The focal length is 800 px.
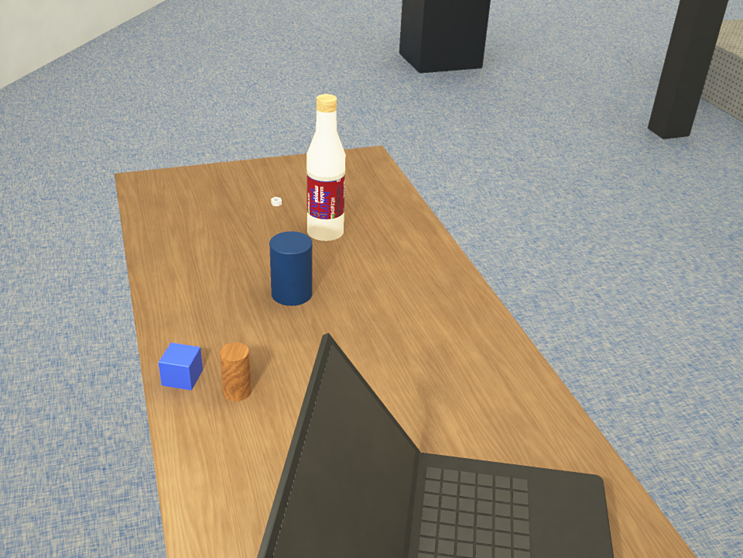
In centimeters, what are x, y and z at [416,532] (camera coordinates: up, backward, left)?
(-25.9, -82.0, -4.6)

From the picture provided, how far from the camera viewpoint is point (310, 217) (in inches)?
50.57

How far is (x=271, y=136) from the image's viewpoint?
10.825 ft

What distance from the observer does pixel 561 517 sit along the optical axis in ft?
2.77

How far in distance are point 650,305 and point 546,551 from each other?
1755mm

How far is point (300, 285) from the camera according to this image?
1.13m

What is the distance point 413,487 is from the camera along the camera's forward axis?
2.831 ft

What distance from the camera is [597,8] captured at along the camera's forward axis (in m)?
5.04

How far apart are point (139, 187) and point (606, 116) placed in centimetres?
270.1

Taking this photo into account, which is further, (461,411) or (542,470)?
(461,411)

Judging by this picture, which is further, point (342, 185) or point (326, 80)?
point (326, 80)

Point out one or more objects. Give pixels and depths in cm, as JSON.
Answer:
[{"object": "cylinder", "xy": [235, 371], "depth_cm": 95.6}, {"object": "bottle", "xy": [326, 174], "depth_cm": 122.9}]

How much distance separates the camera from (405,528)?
81.2cm

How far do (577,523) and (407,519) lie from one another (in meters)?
0.18

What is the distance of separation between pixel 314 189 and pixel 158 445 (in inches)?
19.38

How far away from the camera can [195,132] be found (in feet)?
10.83

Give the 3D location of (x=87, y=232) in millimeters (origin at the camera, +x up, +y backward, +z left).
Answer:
(154, -2632, 933)

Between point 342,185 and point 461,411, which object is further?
point 342,185
